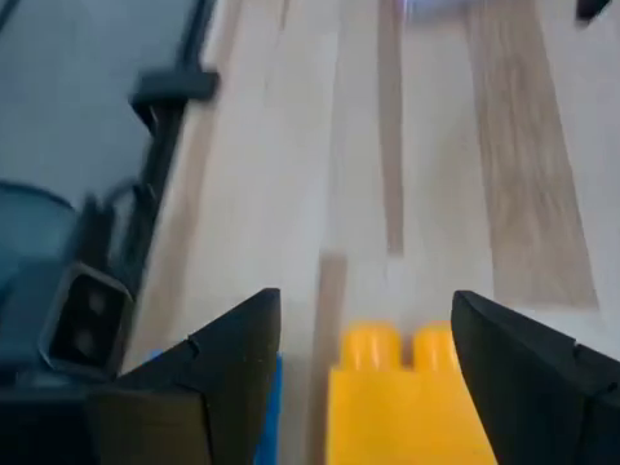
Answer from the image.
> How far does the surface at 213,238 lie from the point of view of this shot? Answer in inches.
9.4 in.
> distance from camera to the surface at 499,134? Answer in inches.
9.3 in.
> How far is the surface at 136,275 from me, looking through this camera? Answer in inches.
9.3 in.
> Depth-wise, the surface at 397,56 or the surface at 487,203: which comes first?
The surface at 487,203.
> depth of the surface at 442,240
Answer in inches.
8.5 in.
